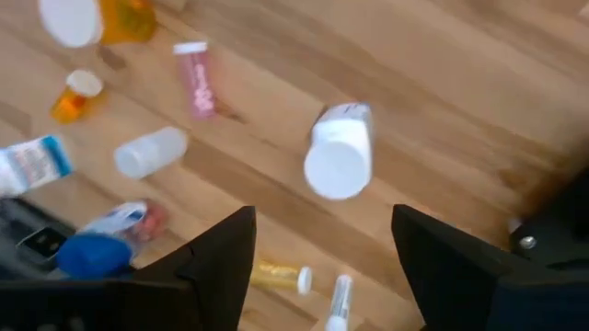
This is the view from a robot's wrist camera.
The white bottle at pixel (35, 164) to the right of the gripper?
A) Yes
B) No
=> B) No
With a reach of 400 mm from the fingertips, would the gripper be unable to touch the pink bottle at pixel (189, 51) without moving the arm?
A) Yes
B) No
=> B) No
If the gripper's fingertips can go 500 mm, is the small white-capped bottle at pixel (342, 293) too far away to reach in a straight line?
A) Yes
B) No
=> B) No
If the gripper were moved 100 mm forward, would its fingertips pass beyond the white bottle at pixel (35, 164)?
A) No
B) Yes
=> A) No
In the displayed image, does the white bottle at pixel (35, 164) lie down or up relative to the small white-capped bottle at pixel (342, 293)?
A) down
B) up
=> B) up
